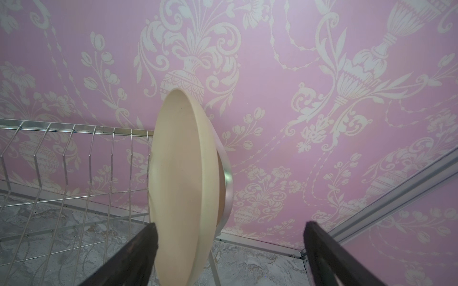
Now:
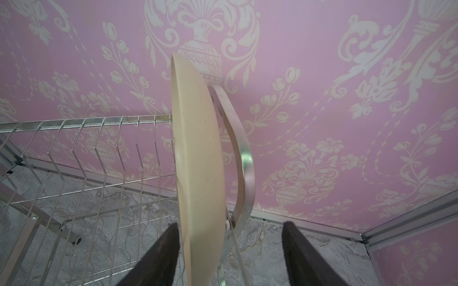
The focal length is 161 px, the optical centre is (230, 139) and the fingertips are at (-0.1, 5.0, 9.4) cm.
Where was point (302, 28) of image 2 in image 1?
[269, 82]
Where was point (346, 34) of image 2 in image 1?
[297, 93]
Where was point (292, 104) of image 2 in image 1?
[256, 136]
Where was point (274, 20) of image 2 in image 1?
[250, 72]
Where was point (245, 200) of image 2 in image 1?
[223, 213]
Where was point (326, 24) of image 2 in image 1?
[284, 84]
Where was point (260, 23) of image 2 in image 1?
[240, 71]
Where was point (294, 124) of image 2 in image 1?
[256, 151]
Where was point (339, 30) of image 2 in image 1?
[292, 90]
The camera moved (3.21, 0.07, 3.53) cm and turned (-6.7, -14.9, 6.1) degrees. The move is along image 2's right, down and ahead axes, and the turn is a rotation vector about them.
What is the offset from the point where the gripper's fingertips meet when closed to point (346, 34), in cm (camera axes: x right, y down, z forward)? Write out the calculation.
In image 1: (297, 93)
Lens distortion: small, but non-square pixels can throw off triangulation
Estimated depth ≈ 21.2 cm
Right of the camera ≈ 15.4 cm
Down from the camera ≈ -12.9 cm
Offset = (right, down, depth) - fingertips = (15.4, -12.9, 21.2) - (-0.1, 5.0, 9.4) = (15.5, -17.9, 11.8) cm
Between the fingers? no
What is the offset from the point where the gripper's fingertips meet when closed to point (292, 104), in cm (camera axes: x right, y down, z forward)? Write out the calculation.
In image 1: (256, 136)
Lens distortion: small
With the camera's turn undone = (256, 136) rotated by (6.7, 14.9, -6.1) degrees = (301, 111)
Parallax in x = 301 - 292 = 9 px, too small to triangulate
Estimated depth ≈ 28.7 cm
Right of the camera ≈ 11.1 cm
Down from the camera ≈ -5.8 cm
Offset = (right, down, depth) - fingertips = (11.1, -5.8, 28.7) - (-0.1, 5.0, 9.4) = (11.2, -10.8, 19.3) cm
Between the fingers? no
